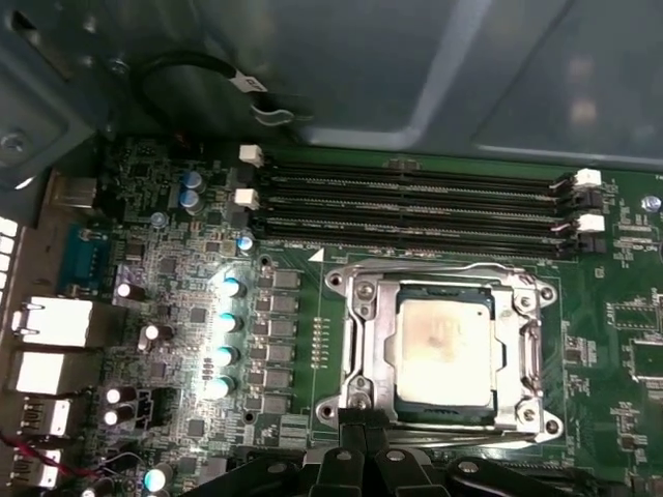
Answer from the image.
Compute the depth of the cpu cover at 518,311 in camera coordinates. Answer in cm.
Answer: roughly 17.5 centimetres
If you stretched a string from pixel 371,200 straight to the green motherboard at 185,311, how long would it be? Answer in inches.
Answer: roughly 3.8 inches
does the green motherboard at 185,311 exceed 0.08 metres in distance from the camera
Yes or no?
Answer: yes
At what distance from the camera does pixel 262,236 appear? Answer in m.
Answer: roughly 0.180 metres
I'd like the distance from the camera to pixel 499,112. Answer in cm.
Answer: roughly 16.0 centimetres
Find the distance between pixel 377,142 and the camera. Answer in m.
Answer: roughly 0.193 metres
